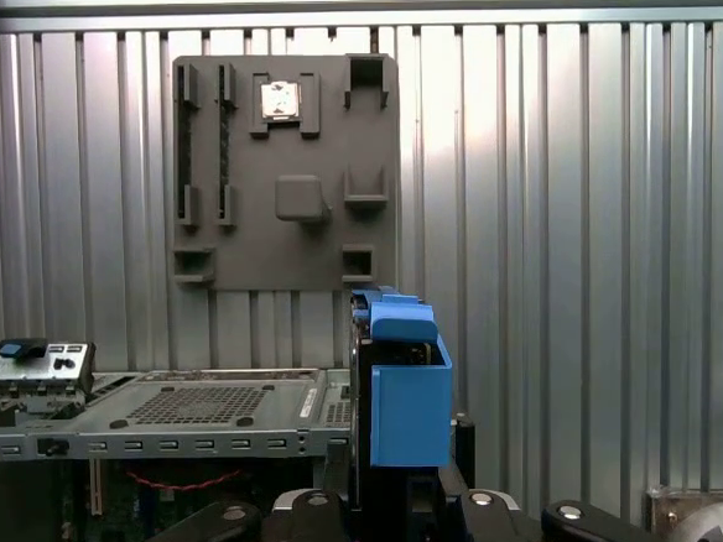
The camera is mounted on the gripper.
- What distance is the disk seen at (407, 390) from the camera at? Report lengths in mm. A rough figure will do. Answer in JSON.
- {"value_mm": 115}
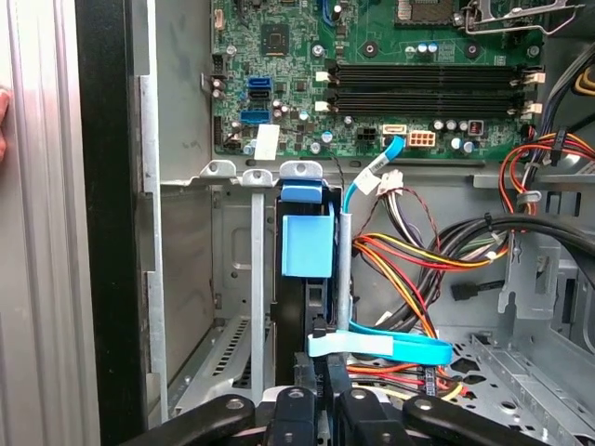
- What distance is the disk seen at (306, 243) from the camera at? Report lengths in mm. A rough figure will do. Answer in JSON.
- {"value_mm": 153}
